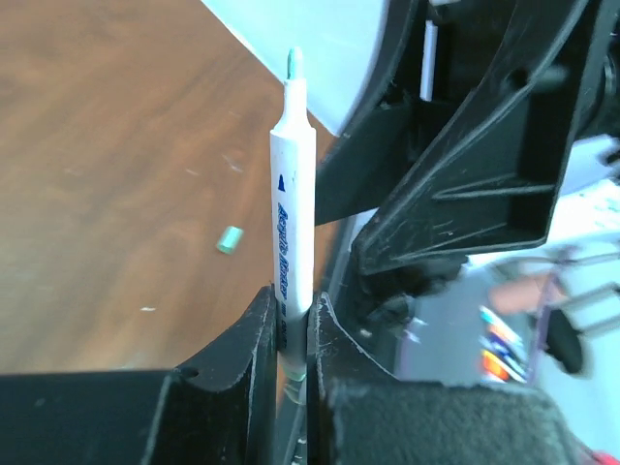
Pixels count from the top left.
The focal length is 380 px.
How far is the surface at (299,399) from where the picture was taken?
I'd say 407 mm.
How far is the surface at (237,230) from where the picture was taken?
I'd say 431 mm.
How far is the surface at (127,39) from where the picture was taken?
I'd say 435 mm.
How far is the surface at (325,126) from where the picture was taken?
I'd say 662 mm.
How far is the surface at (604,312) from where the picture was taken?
I'd say 1935 mm.
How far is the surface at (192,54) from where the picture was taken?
I'd say 500 mm.
